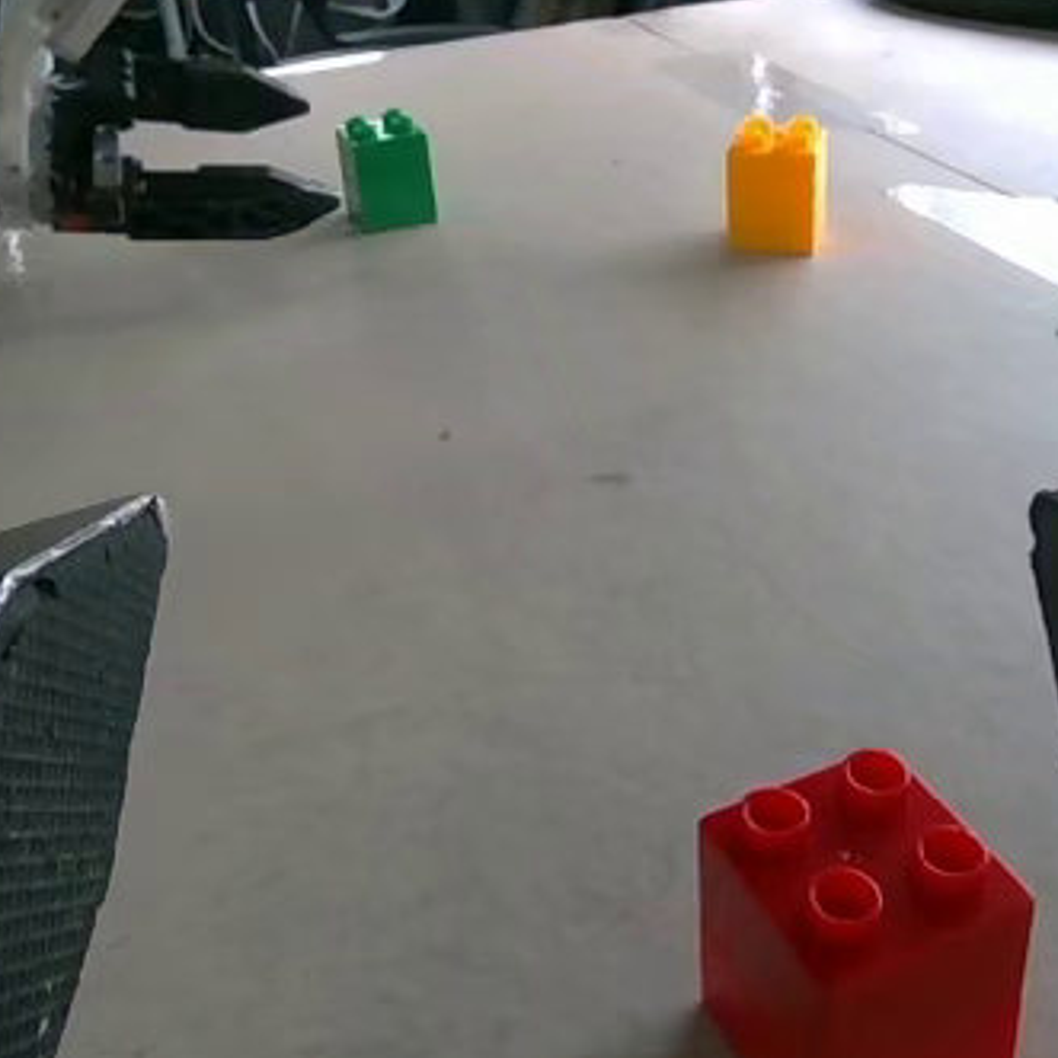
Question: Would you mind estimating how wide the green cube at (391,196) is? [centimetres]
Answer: About 3.4 cm.

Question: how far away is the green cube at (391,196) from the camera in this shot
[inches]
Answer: About 19.2 in.

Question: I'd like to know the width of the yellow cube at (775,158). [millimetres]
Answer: About 32 mm.

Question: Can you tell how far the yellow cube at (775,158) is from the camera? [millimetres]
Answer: About 413 mm.

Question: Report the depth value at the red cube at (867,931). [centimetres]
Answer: About 14.5 cm.

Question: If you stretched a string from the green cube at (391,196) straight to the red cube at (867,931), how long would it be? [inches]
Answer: About 14.9 in.

